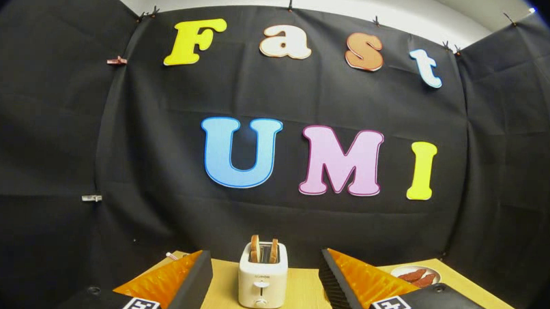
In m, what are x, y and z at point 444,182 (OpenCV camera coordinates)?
(0.831, 0.147, 0.857)

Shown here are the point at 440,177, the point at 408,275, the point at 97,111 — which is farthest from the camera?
the point at 440,177

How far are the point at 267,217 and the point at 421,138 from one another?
784 mm

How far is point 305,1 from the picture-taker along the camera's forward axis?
968 mm

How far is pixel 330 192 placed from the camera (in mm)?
820

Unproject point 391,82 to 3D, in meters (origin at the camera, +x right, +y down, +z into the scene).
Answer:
(0.535, -0.382, 0.883)

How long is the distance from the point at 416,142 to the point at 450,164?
26.7 centimetres

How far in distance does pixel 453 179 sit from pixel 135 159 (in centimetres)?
148.9

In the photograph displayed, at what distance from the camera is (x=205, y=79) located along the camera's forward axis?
84.5 centimetres

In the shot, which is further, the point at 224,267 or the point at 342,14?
the point at 342,14

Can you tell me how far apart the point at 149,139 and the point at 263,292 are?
2.433 ft

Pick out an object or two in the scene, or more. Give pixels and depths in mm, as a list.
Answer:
- white toaster (263, 275): 442 mm

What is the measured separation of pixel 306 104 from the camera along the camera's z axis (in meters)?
0.850

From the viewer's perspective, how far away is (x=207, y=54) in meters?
0.857

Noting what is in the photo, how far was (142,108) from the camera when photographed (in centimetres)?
80.3

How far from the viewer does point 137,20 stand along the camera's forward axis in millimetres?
851

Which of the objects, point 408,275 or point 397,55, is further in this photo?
point 397,55

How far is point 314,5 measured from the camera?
966mm
